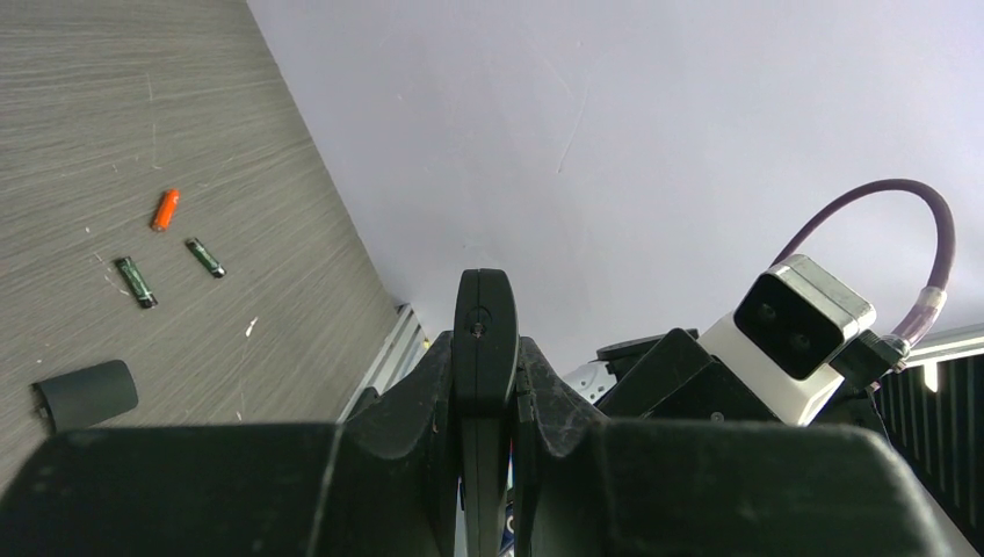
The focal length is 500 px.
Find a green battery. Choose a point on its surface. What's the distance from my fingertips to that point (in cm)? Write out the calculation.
Where the fingertips would meet: at (481, 341), depth ≈ 14.9 cm
Green battery: at (124, 263), depth ≈ 38.4 cm
Ahead = object depth - fingertip depth = 38.4 - 14.9 = 23.5 cm
Right of the fingertips ≈ -28.1 cm
Down from the fingertips ≈ -3.1 cm
Straight-line distance = √(ahead² + right² + down²) = √(23.5² + (-28.1)² + (-3.1)²) = 36.8 cm
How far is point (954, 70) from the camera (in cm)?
60.6
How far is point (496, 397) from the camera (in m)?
0.096
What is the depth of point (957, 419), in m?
3.065
